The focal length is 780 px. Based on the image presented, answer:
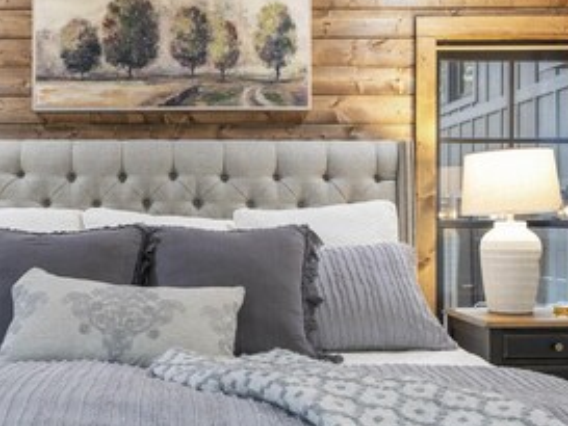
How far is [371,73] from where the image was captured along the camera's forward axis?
11.8 feet

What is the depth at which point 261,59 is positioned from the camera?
3.45 meters

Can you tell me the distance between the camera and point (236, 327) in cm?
221

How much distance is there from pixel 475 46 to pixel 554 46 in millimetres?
363

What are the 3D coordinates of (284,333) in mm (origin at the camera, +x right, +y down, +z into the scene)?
(-5, 354, 2293)

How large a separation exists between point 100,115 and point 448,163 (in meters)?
1.62

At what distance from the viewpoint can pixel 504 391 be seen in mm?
1727

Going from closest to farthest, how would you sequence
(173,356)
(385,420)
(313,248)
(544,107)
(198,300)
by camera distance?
(385,420) < (173,356) < (198,300) < (313,248) < (544,107)

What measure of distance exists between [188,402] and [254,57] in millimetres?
2278

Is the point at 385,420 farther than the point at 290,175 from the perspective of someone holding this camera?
No

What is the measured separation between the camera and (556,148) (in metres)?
3.85

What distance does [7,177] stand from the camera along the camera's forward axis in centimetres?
327

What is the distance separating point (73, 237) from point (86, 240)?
4 centimetres

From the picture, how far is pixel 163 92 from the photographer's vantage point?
3397mm

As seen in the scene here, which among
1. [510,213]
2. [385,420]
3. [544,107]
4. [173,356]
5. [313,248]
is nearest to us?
[385,420]

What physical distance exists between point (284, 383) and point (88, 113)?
2262mm

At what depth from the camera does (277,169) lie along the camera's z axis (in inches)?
135

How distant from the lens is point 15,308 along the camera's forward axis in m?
2.11

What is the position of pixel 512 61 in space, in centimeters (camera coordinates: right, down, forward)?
(105, -70, 380)

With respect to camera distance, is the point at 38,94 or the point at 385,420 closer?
the point at 385,420

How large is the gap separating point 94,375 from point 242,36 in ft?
6.98

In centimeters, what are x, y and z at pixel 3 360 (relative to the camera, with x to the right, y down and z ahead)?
(-74, 39, 198)
